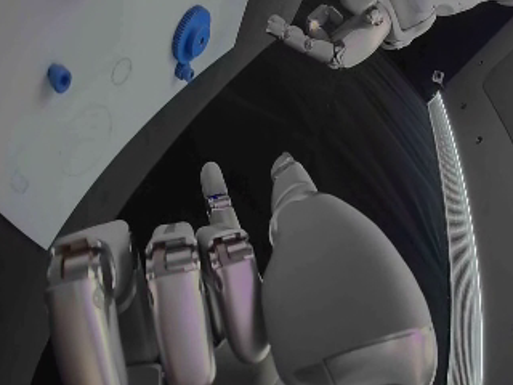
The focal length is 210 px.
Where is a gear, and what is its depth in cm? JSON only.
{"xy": [191, 31], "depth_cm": 20.2}
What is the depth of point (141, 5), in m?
0.128
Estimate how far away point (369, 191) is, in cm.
107.7
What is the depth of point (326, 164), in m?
0.950
